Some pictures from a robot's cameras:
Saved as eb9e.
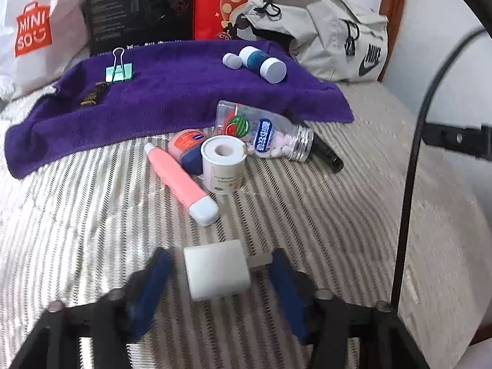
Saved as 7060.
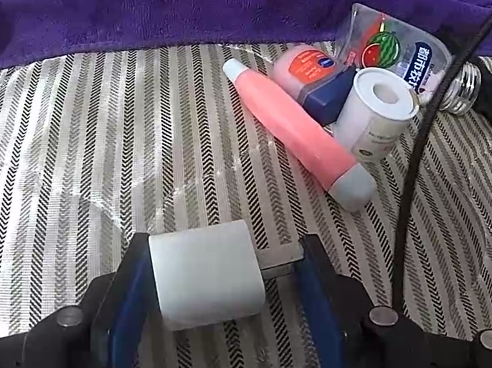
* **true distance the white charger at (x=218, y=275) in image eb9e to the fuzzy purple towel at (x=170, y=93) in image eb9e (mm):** 151
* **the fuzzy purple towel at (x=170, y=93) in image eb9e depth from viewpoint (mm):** 170
